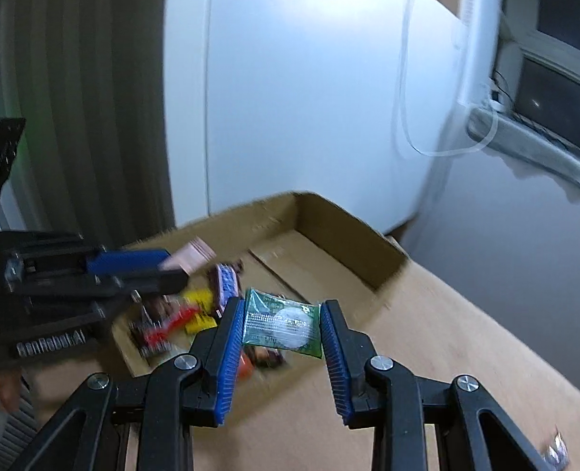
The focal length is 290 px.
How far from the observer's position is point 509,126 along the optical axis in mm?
495

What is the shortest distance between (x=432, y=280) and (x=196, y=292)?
283 mm

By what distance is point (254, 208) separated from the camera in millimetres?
327

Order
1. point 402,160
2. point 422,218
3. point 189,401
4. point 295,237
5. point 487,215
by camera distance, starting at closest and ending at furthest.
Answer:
point 189,401, point 295,237, point 402,160, point 487,215, point 422,218

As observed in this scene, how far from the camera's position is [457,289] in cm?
72.9

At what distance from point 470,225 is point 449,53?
0.42m

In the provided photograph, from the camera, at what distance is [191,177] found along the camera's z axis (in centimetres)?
25.6

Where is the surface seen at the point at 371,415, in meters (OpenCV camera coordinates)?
(0.021, 0.045, 0.062)

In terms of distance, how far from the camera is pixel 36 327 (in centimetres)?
8.2

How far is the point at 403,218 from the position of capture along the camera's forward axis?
2.311 feet

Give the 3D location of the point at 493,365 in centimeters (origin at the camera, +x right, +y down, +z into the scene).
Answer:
(22.2, 14.1, 23.8)

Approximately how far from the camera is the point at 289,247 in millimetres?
358

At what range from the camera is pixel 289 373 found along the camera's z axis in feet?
0.58

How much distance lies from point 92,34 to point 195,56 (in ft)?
0.54

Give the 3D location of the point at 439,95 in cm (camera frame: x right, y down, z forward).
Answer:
(32.2, -29.5, 51.5)

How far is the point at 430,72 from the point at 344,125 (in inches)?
10.24

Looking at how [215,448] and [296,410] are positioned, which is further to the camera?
[296,410]

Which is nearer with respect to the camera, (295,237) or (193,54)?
(193,54)

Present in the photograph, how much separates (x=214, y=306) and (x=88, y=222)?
0.24 m

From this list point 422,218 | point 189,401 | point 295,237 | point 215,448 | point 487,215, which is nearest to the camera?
point 189,401

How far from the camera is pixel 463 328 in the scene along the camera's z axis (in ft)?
0.92

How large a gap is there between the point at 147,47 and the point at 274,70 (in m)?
0.12

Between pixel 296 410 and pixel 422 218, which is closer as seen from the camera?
pixel 296 410
